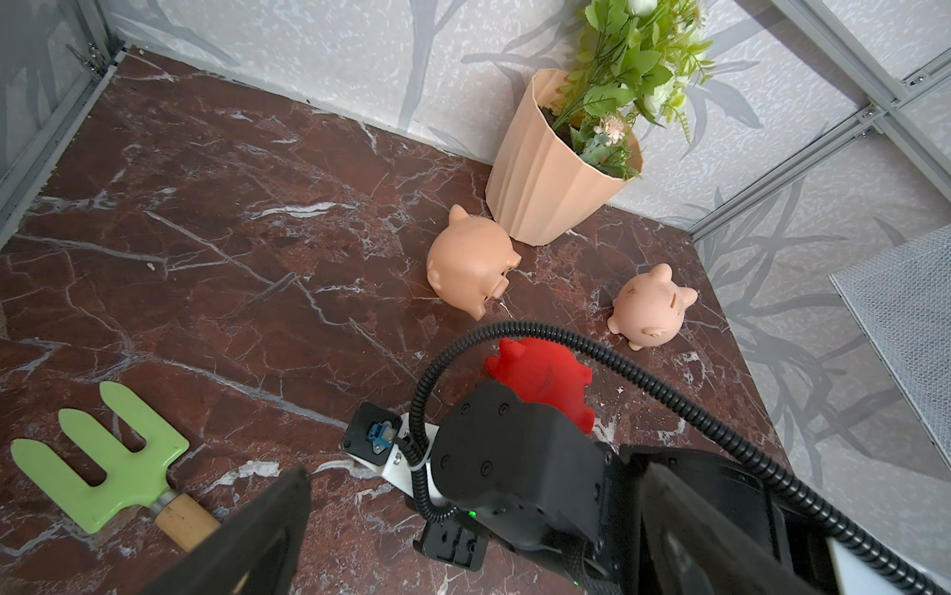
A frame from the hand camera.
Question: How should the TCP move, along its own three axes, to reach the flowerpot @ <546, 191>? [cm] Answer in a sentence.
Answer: Move the gripper 10 centimeters right, 0 centimeters up and 41 centimeters forward.

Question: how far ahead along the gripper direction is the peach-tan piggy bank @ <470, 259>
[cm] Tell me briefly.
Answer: Around 30 centimeters forward.

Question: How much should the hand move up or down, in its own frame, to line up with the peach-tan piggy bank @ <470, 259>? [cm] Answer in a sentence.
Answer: In the gripper's frame, the vertical correction needed to align with the peach-tan piggy bank @ <470, 259> is 5 centimeters down.

